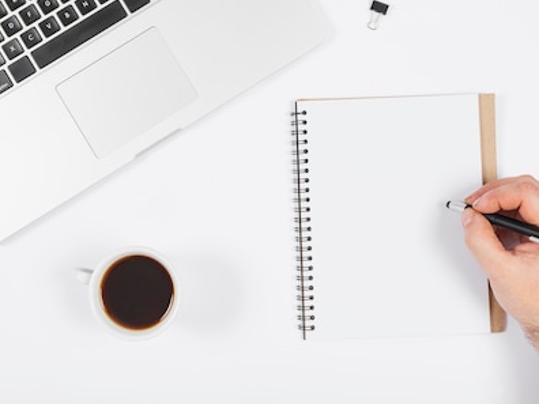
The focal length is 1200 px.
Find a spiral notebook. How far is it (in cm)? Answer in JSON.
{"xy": [391, 216], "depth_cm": 106.5}
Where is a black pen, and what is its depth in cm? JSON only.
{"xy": [531, 231], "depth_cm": 100.2}
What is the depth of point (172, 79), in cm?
104.3
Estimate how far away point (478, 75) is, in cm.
107.5
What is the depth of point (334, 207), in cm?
106.6
